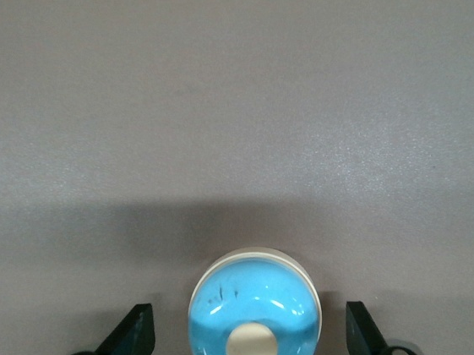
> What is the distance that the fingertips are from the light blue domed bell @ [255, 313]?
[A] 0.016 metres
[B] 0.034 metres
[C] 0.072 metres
B
